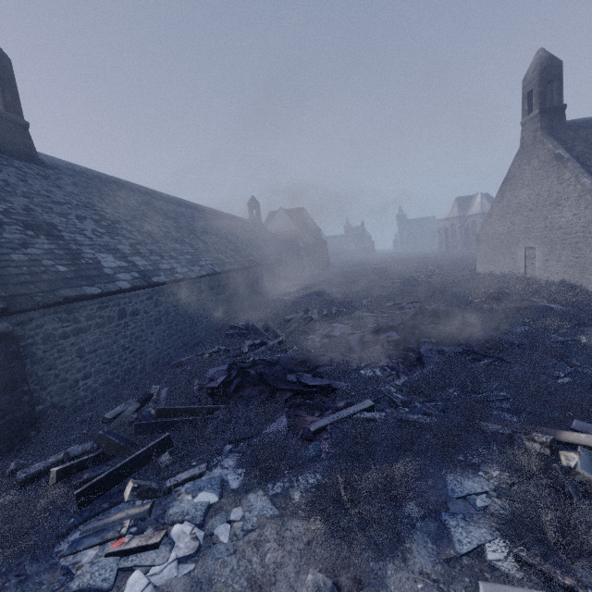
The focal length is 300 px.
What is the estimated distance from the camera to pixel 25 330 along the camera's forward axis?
610 cm

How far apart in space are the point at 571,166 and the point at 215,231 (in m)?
21.7

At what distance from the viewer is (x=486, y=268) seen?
2397 centimetres

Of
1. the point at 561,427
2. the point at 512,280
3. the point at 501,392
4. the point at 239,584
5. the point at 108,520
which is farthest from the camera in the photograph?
the point at 512,280

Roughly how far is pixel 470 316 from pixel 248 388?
8.55 meters

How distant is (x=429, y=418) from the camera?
477 cm

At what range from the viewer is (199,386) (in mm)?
6852

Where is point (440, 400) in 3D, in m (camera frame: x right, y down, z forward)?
(2.74, 1.99, 5.60)

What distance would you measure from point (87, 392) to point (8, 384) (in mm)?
2128

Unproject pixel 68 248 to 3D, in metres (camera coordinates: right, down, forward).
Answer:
(-6.58, -1.38, 8.57)

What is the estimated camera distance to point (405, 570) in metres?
2.90

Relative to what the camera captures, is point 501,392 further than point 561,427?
Yes

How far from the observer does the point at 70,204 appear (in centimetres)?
1091

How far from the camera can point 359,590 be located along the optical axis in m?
2.77

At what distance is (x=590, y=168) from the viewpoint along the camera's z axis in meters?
14.5

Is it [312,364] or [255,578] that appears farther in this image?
[312,364]

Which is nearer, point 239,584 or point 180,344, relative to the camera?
point 239,584

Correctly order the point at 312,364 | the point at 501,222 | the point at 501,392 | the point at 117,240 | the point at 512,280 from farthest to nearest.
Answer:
the point at 501,222
the point at 512,280
the point at 117,240
the point at 312,364
the point at 501,392

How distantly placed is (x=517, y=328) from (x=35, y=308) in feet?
39.2

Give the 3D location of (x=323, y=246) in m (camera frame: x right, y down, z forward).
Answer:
(5.15, -9.33, 55.81)

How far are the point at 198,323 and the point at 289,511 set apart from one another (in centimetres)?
1042

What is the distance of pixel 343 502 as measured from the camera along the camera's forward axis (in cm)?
367

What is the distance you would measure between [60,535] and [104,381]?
189 inches
